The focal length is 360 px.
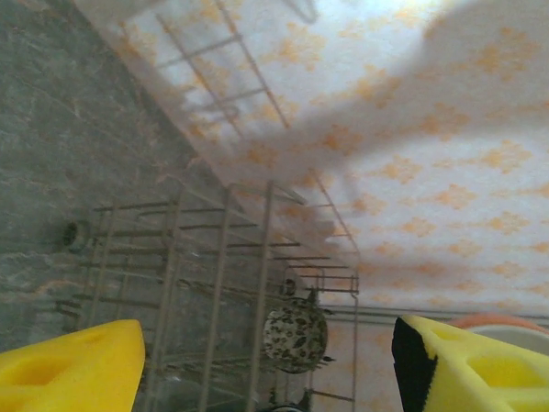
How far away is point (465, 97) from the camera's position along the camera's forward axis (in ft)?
1.29

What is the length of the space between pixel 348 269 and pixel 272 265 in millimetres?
169

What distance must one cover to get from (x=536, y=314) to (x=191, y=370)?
68.6 cm

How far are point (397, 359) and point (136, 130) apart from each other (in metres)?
0.45

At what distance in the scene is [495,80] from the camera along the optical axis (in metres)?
0.37

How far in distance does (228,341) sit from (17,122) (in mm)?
432

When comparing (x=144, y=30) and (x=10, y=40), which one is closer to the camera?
(x=10, y=40)

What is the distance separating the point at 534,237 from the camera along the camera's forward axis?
0.55 m

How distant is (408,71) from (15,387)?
0.41 meters

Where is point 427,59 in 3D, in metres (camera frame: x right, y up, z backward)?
(0.155, 0.149, -0.369)

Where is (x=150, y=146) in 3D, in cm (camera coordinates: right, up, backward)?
(-16.8, 8.0, -48.0)

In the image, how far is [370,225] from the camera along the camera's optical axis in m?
0.63

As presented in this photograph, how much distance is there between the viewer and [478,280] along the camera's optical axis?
690mm

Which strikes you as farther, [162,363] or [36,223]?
[162,363]

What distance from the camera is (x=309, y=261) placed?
78.8 cm

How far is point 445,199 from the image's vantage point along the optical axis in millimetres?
533

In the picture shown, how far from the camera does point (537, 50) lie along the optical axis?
0.34 meters

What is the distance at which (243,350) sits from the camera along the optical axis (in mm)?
629

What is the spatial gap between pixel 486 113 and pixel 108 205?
0.44m

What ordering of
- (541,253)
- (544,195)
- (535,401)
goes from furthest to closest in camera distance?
(541,253), (544,195), (535,401)

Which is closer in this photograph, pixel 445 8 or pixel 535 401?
pixel 535 401

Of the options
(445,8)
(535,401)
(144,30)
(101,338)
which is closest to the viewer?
(535,401)

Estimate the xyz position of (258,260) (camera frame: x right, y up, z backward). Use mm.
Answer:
(-31, -104, -694)
